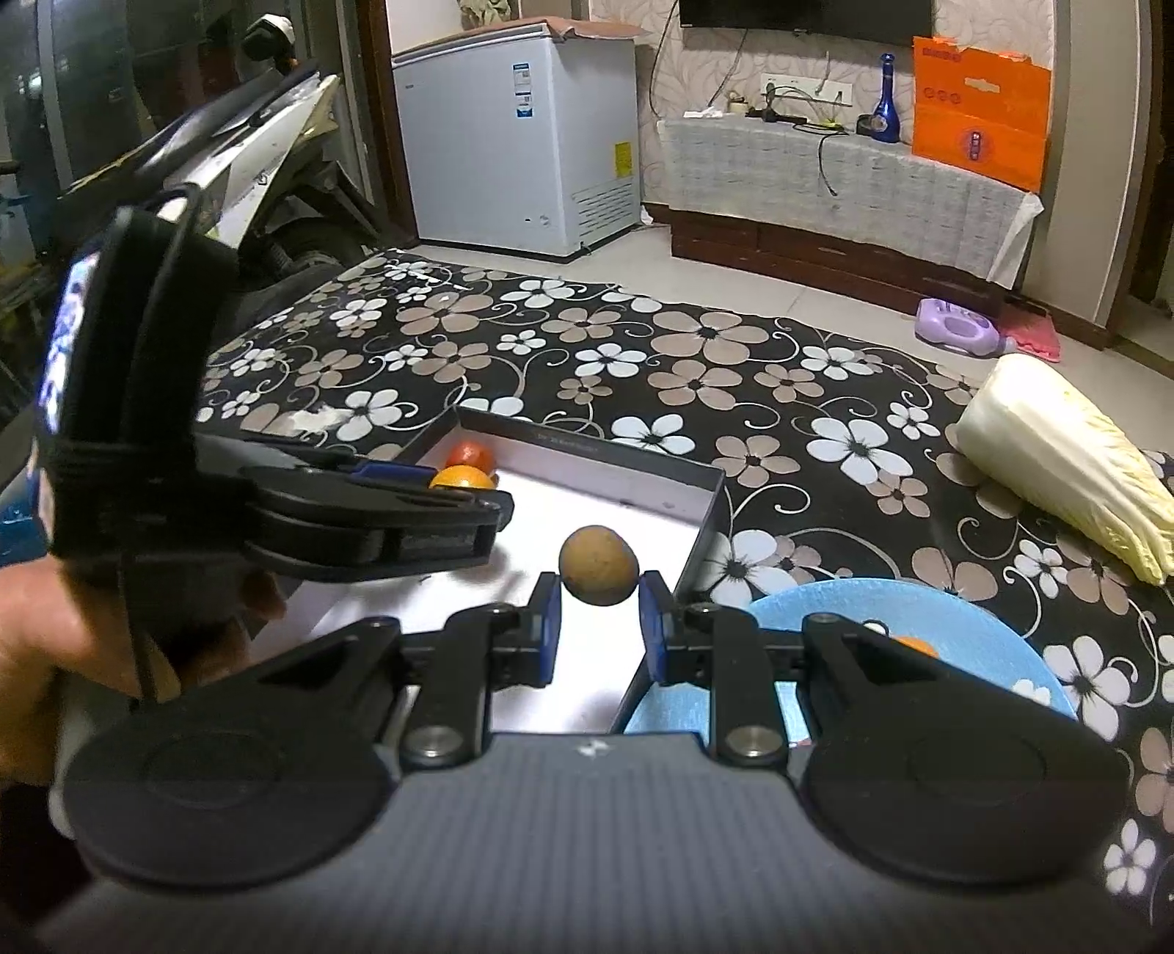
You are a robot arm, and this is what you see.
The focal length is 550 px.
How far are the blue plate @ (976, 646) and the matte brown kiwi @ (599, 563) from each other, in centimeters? My estimate is 18.9 cm.
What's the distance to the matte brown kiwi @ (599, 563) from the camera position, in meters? Close to 0.145 m.
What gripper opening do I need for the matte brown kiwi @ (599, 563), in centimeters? Close to 2.4 cm.
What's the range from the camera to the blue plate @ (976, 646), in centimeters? Around 19.3 cm.
